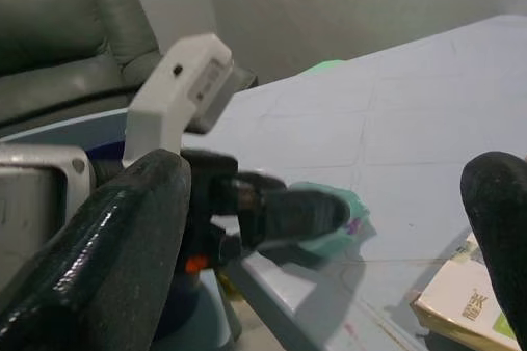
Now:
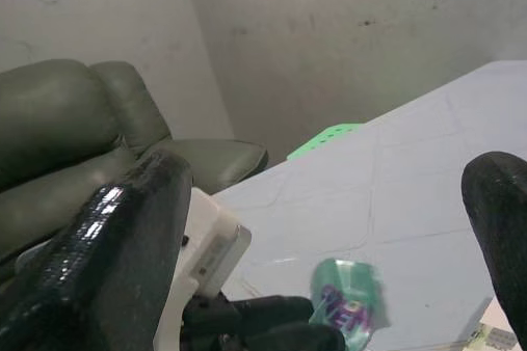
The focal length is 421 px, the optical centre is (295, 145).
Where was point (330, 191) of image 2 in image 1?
[322, 112]
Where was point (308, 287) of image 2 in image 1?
hidden
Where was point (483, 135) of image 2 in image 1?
[485, 80]
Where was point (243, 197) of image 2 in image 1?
[232, 108]
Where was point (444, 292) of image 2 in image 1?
[429, 214]
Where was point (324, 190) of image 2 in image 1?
[317, 111]
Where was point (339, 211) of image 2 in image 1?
[330, 131]
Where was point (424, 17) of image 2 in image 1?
out of view
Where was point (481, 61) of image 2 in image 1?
[491, 13]
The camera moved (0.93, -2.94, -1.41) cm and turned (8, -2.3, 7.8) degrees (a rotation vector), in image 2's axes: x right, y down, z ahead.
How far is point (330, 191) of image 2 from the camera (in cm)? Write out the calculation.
Match in image 1: (322, 112)
Lens distortion: small
Corrected for the turn = (322, 112) rotated by (-8, 2.3, -7.8) degrees = (338, 166)
Shift in y = 166 - 191 = -25 px
Pixels from centre = 166 - 145 = 21 px
Depth = (focal length * move down - pixels from centre * move ahead) / shift = (421 * (-2.94) - 21 * (-1.41)) / (-25) = (-1237.74 - (-29.61)) / (-25) = -1208.13 / (-25) = 48.3 cm
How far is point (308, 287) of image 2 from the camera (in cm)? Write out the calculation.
Match in image 1: hidden, so can't triangulate
Depth by eye: about 33.6 cm
